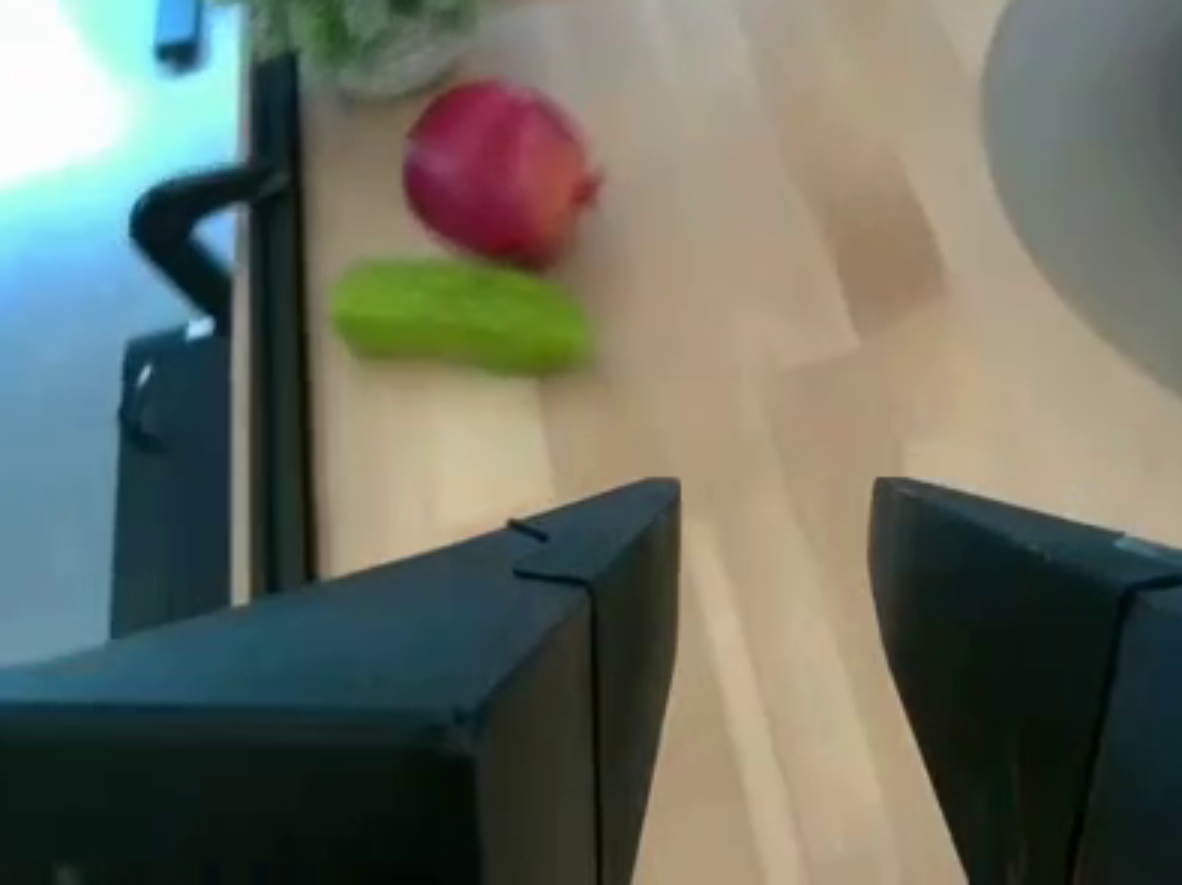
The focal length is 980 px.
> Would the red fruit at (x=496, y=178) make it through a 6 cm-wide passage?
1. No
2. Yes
1
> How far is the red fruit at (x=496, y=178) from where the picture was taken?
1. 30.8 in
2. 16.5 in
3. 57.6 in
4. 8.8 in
2
